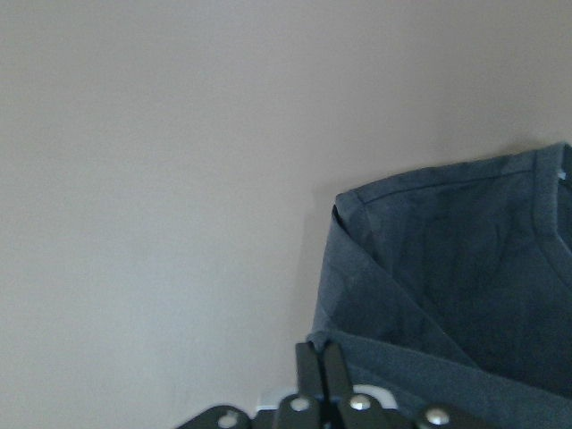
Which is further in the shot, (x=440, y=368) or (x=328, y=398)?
(x=440, y=368)

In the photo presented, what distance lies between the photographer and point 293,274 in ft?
1.012

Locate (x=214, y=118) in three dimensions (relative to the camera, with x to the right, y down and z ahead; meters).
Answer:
(-0.054, -0.074, 0.312)

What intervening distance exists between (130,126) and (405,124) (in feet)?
0.674

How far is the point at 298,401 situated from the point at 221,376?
0.211 m

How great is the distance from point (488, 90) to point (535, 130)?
0.047m

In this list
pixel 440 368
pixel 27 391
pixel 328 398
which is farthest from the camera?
pixel 27 391

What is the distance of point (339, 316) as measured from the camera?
9.52 inches

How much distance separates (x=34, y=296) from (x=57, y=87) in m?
0.155

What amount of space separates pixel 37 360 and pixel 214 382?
12.7cm

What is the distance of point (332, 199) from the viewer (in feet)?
1.014

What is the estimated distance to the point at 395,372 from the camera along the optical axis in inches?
6.68

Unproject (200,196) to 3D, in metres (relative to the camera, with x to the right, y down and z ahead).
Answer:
(-0.064, -0.015, 0.309)

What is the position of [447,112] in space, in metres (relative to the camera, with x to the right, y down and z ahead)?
(0.122, -0.079, 0.314)

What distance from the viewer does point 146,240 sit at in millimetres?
307

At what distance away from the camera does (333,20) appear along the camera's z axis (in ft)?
1.040

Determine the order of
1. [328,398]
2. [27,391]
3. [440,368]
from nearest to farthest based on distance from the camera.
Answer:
[328,398]
[440,368]
[27,391]

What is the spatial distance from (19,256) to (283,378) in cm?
21.2

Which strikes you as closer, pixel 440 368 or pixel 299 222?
pixel 440 368

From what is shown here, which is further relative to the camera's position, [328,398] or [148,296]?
[148,296]

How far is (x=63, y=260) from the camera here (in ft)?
0.995

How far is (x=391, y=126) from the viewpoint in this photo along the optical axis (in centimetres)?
31.3

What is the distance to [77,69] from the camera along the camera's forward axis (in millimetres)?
311
